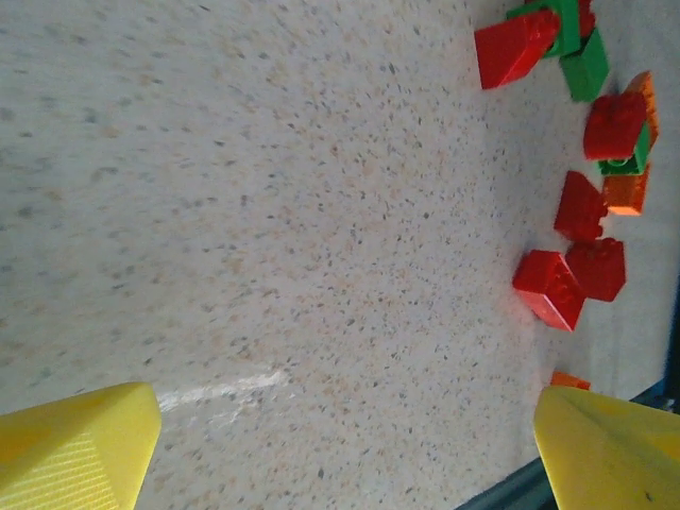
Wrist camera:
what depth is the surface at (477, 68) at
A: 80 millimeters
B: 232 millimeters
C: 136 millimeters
B
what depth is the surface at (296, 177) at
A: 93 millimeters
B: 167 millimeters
B
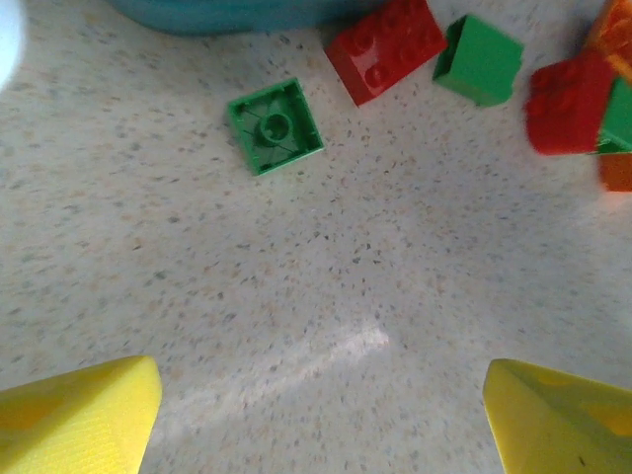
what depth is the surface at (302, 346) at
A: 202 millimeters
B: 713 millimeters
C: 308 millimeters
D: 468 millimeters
A
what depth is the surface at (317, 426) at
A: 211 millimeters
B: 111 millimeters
A
